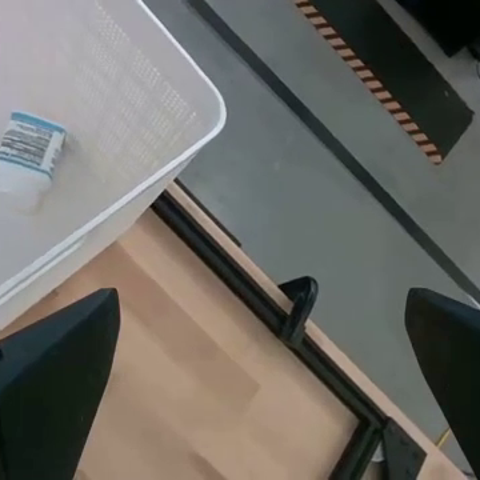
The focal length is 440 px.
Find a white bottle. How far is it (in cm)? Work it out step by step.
Position in the image: (32, 139)
Opposite edges: (10, 205), (40, 117)
Apparent size = √((40 - 10)² + (205 - 117)²) = 93 px
True size ≈ 8.1 cm
Distance from the camera = focal length × true size / apparent size = 440 × 8.1 / 93 = 38.3 cm
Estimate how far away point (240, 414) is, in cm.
43.4
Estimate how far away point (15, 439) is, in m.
0.06
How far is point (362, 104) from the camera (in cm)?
187.8
